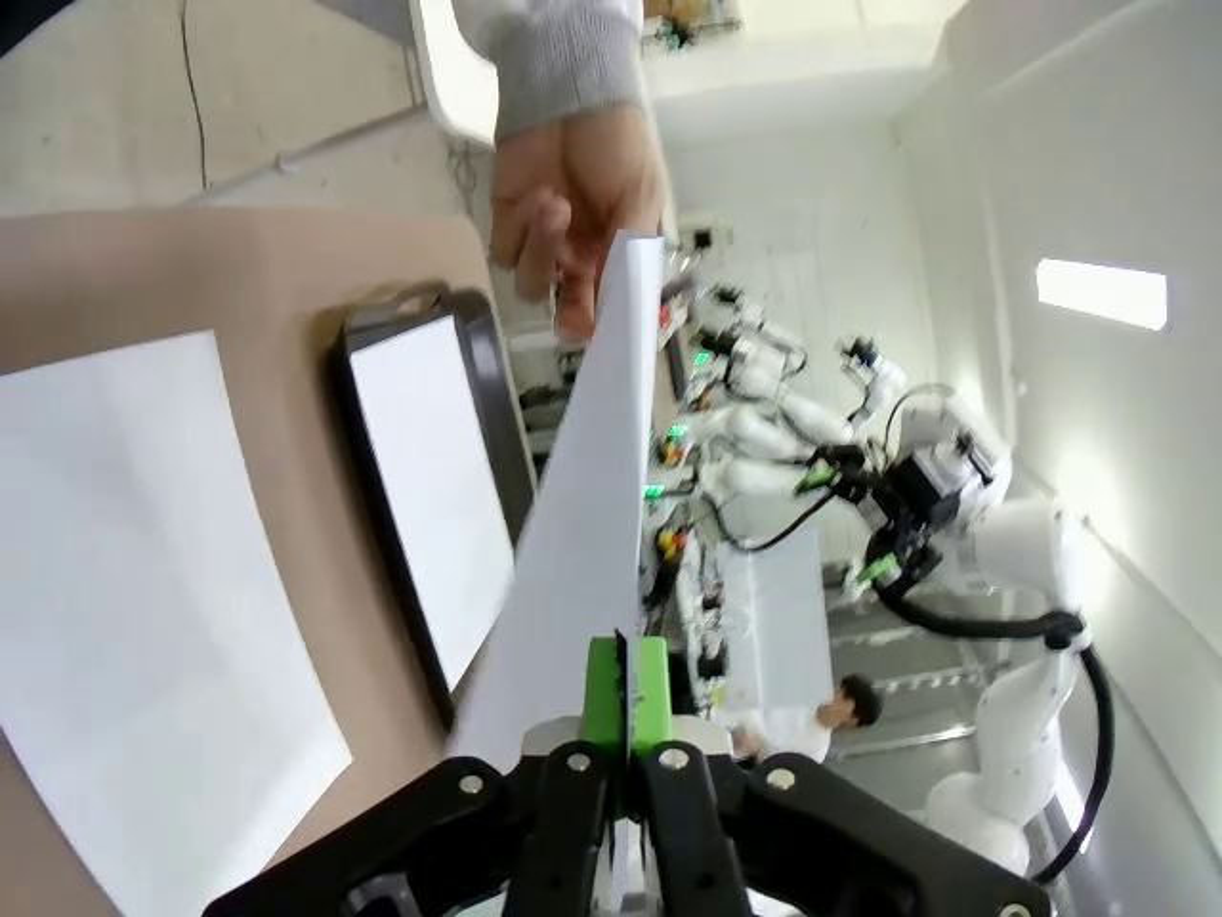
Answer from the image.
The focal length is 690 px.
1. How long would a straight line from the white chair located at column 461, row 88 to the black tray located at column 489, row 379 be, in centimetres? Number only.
39.7
